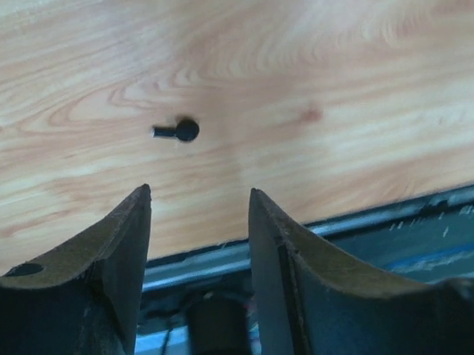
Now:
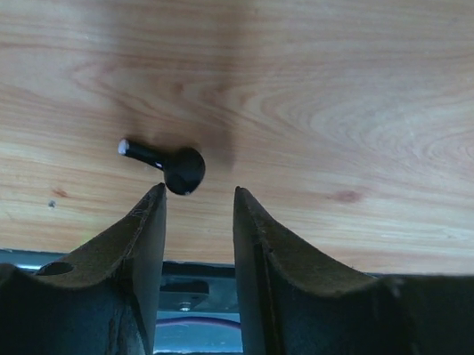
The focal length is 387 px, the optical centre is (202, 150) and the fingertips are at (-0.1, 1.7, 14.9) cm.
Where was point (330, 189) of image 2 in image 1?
[293, 114]
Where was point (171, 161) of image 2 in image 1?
[177, 131]
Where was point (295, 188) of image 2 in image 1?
[269, 123]
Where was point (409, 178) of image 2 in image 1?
[332, 82]
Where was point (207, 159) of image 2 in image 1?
[198, 122]
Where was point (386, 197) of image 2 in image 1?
[335, 105]
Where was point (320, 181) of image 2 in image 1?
[280, 110]
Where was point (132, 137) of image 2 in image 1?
[155, 125]
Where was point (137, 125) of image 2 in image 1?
[154, 117]
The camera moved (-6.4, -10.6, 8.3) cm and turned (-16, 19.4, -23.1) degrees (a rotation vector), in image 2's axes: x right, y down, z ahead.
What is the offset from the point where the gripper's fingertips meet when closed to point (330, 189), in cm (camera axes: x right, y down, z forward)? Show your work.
In image 1: (293, 114)
Lens distortion: small
Corrected for the turn = (293, 114) rotated by (16, -19.4, 23.1) degrees = (194, 18)
Shift in y = 18 - 189 = -171 px
Pixels from centre = 18 - 150 = -132 px
Depth = (focal length × move down - pixels from centre × move ahead) / shift = (387 × (-10.6) - (-132) × 8.3) / (-171) = (-4102.2 - (-1095.6)) / (-171) = -3006.6 / (-171) = 17.6 cm
Right of the camera = (x - centre x) × depth / focal length = (330 - 202) × 17.6 / 387 = 5.8 cm
Down from the camera = (y - centre y) × depth / focal length = (189 - 150) × 17.6 / 387 = 1.8 cm
From the fingertips = (right, down, depth) - fingertips = (5.8, 1.8, 17.6) - (-0.1, 1.7, 14.9) = (5.9, 0.1, 2.7) cm
If I closed now, would that point be between the fingertips? no
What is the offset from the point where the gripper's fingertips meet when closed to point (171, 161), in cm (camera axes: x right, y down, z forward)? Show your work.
In image 1: (177, 131)
Lens distortion: small
Corrected for the turn = (177, 131) rotated by (16, -19.4, 23.1) degrees = (69, -25)
Shift in y = -25 - 161 = -186 px
Pixels from centre = -25 - 150 = -175 px
Depth = (focal length × move down - pixels from centre × move ahead) / shift = (387 × (-10.6) - (-175) × 8.3) / (-186) = (-4102.2 - (-1452.5)) / (-186) = -2649.7 / (-186) = 14.2 cm
Right of the camera = (x - centre x) × depth / focal length = (171 - 202) × 14.2 / 387 = -1.1 cm
Down from the camera = (y - centre y) × depth / focal length = (161 - 150) × 14.2 / 387 = 0.4 cm
From the fingertips = (right, down, depth) - fingertips = (-1.1, 0.4, 14.2) - (-0.1, 1.7, 14.9) = (-1.0, -1.3, -0.7) cm
If I closed now, would that point be between the fingertips? maybe
